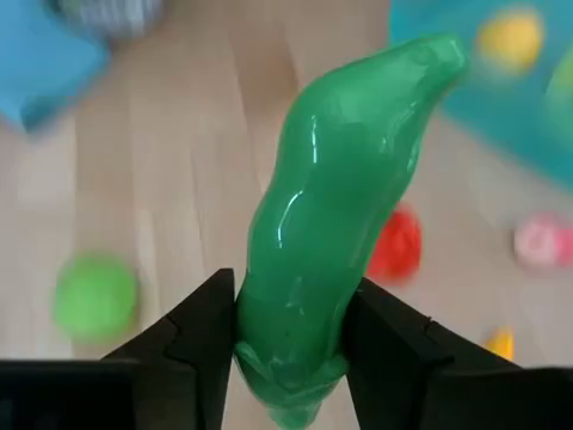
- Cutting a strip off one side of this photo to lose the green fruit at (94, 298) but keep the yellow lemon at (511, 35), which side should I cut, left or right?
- left
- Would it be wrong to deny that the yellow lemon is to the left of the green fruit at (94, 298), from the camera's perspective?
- no
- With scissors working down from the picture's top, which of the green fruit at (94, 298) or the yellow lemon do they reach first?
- the yellow lemon
